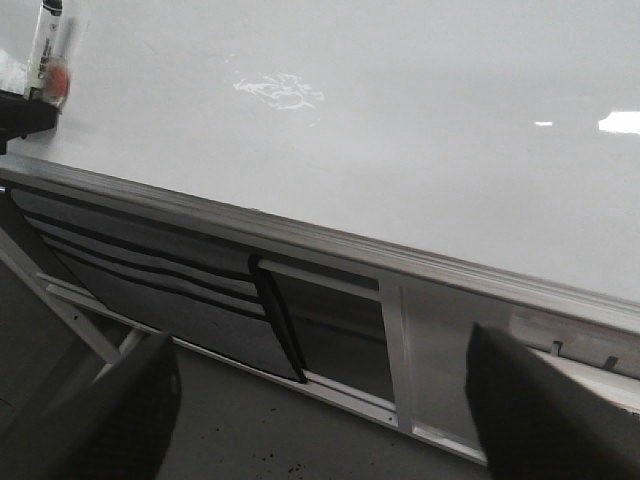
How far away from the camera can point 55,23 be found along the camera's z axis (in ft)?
1.40

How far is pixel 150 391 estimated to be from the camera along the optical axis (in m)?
0.10

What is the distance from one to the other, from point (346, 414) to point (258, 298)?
67.2 cm

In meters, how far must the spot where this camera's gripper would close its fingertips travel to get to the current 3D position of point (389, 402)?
0.58

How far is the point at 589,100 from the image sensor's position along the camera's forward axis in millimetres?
269

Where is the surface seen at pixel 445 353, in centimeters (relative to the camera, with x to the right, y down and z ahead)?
(11.8, 12.1, 47.9)

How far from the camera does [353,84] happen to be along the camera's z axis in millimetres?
326

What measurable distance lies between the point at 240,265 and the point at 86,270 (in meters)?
0.34

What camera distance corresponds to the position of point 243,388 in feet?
3.89

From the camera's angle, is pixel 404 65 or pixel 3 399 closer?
pixel 404 65

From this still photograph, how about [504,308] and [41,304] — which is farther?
[41,304]

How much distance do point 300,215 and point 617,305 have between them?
0.692 ft

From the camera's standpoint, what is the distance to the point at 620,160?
0.883ft

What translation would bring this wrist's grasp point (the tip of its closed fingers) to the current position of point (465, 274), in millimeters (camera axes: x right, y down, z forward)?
(91, -3, 202)

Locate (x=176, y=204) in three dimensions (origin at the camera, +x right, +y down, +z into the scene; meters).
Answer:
(-0.125, -0.021, 0.415)

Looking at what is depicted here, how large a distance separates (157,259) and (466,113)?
41.8 centimetres

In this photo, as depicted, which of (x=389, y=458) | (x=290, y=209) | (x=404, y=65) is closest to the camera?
(x=404, y=65)

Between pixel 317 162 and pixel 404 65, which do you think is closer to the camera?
pixel 404 65

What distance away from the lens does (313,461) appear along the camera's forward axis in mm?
1054

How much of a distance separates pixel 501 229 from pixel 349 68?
0.468 ft

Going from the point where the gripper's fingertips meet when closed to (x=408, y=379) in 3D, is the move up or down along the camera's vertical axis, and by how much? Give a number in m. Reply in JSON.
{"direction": "down", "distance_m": 0.136}

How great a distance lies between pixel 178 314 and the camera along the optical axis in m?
0.69

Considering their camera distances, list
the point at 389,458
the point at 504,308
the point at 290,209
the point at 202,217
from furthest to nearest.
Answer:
1. the point at 389,458
2. the point at 202,217
3. the point at 290,209
4. the point at 504,308

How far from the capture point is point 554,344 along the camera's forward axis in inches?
15.83

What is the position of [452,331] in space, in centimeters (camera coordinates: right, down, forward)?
(11.6, 9.2, 44.4)

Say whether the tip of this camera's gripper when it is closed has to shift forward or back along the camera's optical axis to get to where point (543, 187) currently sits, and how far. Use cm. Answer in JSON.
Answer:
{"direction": "forward", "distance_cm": 17.1}

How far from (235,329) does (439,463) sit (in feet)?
2.03
